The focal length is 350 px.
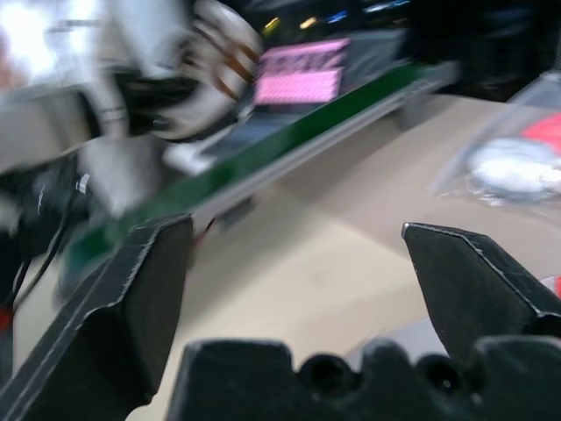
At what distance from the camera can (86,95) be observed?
28.2 cm

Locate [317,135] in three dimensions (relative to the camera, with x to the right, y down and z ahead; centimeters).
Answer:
(5.5, -10.2, 47.6)

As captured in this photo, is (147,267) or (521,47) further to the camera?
(521,47)

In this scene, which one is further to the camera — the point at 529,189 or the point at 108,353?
the point at 529,189

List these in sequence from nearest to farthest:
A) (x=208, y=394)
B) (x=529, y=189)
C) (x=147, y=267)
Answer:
(x=208, y=394)
(x=147, y=267)
(x=529, y=189)

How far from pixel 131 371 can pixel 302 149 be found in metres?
0.412

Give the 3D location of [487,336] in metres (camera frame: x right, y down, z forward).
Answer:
(0.042, 0.025, 0.068)

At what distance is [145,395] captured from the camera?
0.069 metres

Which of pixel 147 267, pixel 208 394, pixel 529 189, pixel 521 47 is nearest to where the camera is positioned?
pixel 208 394

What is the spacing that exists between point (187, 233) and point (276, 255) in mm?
310

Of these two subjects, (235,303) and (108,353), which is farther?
(235,303)

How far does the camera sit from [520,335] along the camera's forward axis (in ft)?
0.200

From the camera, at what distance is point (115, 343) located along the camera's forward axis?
62mm

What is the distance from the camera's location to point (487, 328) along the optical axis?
0.224 feet

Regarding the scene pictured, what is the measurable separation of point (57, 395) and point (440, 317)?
0.268ft

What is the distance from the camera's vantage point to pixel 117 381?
0.207 ft

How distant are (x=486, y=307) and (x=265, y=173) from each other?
378 millimetres

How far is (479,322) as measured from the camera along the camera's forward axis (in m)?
0.071

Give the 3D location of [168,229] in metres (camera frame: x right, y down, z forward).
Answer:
(-0.026, 0.005, 0.082)

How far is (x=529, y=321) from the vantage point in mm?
59

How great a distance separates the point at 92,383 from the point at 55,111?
0.897 ft

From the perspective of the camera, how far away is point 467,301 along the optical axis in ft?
0.245

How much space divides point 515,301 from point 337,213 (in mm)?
379
